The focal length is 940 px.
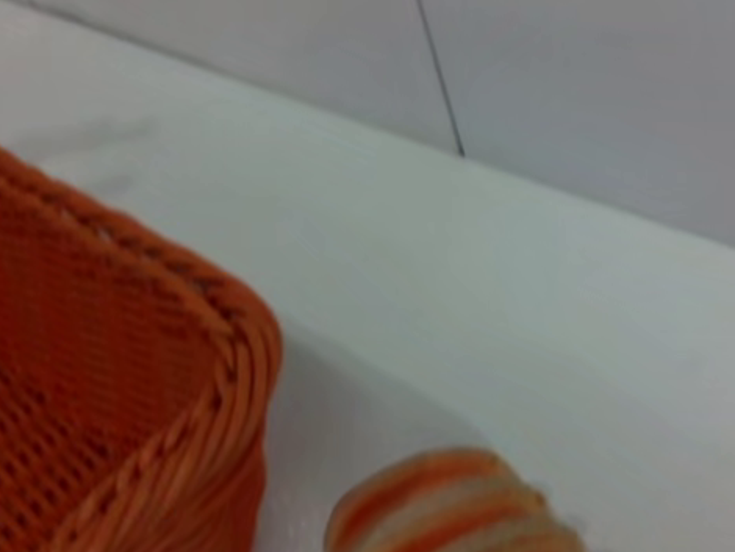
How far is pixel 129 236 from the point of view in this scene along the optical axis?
260 mm

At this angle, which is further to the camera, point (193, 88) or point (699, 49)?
point (193, 88)

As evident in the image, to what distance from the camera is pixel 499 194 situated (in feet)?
1.211

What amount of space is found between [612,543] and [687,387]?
0.056 meters

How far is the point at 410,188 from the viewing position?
0.388 meters

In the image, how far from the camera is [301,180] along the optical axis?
0.415 metres

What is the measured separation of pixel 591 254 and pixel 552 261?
0.014 m

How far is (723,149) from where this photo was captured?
29.0 cm

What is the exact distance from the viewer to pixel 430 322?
32.8 cm

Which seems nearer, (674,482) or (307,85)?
(674,482)

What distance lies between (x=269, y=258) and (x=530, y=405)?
0.135 meters

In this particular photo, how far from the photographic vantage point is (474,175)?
38.2cm

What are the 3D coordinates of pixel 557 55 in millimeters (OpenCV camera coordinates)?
(63, -73, 316)

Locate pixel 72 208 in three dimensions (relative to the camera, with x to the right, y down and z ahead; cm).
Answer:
(-8.7, -2.0, 28.5)

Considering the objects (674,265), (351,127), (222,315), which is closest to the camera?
(222,315)

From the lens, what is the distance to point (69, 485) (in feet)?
1.009

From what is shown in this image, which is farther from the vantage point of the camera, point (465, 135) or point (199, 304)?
point (465, 135)

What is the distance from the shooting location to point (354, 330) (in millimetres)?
336

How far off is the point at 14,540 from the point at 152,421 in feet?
0.187

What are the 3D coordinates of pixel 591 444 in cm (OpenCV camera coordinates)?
(6.5, 4.9, 27.3)

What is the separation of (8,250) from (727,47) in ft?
0.762

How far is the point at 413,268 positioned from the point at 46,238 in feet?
0.425

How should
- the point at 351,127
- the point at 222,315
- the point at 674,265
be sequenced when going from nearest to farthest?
the point at 222,315, the point at 674,265, the point at 351,127
